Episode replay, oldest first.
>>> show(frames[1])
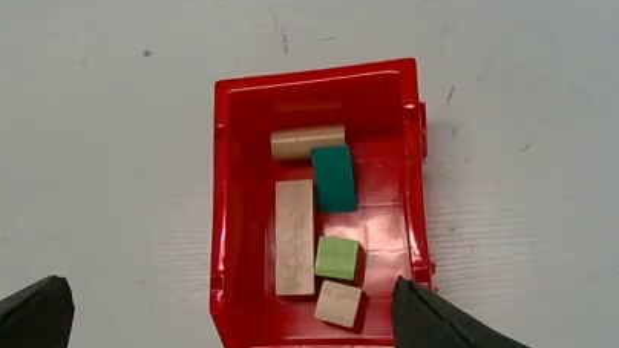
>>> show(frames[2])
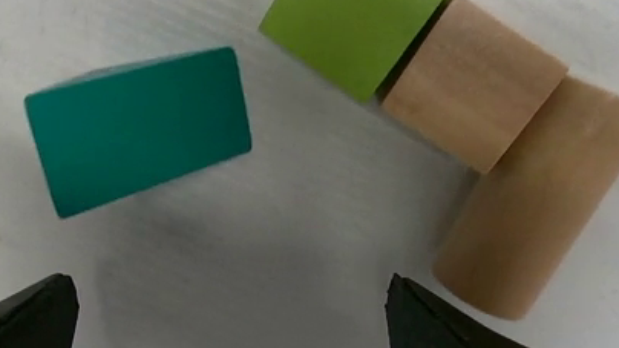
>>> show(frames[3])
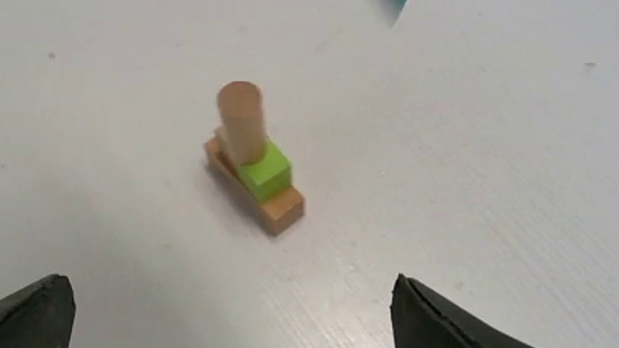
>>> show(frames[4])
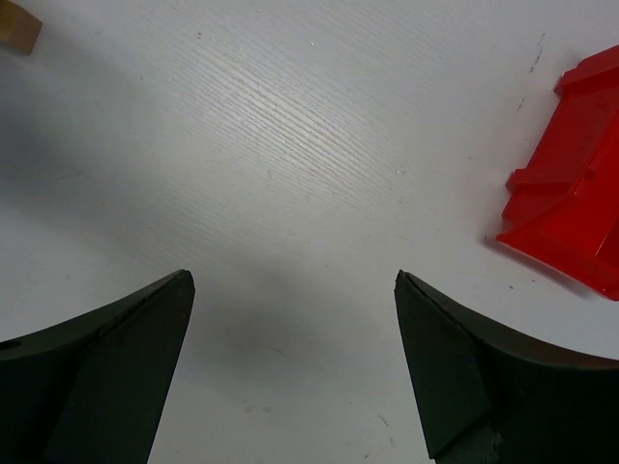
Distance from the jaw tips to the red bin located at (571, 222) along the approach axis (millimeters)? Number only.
136
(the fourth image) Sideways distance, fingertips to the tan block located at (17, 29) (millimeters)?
left: 187
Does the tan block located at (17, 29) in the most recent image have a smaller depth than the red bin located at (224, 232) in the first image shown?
yep
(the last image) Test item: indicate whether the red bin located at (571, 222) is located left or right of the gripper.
right
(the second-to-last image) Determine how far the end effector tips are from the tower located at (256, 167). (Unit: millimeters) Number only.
218
